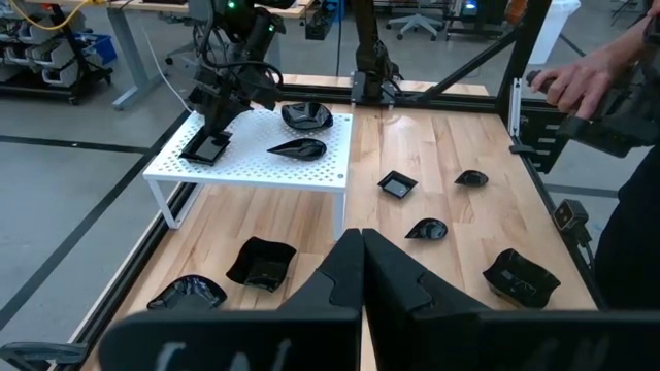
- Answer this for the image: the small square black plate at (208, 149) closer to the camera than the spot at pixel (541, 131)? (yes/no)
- Yes
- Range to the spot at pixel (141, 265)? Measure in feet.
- About 1.8 ft
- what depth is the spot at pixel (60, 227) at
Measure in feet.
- About 5.5 ft
